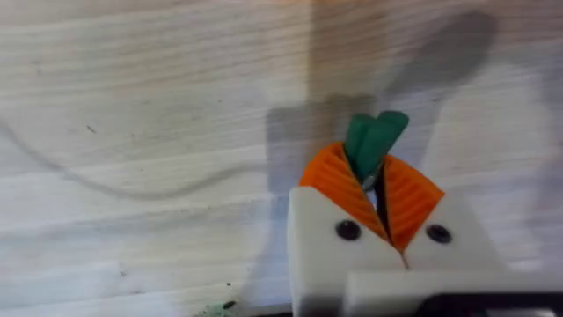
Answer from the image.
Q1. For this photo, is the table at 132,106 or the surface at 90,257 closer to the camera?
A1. the table at 132,106

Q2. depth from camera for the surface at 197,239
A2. about 23.7 cm

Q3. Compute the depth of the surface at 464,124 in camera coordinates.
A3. about 20.2 cm

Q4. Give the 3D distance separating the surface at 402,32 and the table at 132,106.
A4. about 15.6 cm

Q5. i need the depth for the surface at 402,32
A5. about 17.3 cm

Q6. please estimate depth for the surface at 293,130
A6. about 19.8 cm

